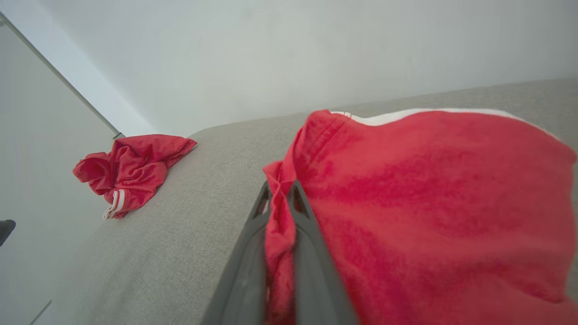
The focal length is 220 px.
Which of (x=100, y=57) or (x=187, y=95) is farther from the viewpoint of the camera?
(x=100, y=57)

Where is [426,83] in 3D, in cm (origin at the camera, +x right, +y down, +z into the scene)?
(26.3, -14.7, 41.7)

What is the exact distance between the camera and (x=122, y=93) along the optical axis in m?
0.95

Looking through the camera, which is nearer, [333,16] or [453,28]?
[453,28]

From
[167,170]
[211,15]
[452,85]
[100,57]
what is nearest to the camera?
[452,85]

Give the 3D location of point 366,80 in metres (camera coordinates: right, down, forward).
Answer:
(0.164, -0.167, 0.464)

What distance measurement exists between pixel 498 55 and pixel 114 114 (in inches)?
50.88

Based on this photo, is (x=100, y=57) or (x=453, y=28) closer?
(x=453, y=28)

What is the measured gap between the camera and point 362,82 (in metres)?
0.47

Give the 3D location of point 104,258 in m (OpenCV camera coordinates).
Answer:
(-0.292, 0.156, 0.341)

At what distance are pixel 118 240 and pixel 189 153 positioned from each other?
20.7 centimetres

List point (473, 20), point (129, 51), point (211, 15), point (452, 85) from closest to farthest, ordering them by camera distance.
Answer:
1. point (473, 20)
2. point (452, 85)
3. point (211, 15)
4. point (129, 51)

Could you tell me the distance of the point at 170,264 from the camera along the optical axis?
0.26 m

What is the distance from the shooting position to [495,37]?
327 mm

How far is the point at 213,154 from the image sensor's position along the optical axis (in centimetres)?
42.6

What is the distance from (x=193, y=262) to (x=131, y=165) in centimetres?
27.3

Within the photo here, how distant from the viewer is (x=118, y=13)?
64.0 centimetres

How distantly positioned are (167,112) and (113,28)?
0.32 meters

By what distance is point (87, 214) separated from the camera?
90.4 centimetres

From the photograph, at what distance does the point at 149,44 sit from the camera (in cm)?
67.8

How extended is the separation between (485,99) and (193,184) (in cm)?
43.3

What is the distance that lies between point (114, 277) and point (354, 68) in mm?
540

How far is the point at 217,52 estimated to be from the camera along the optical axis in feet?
1.93
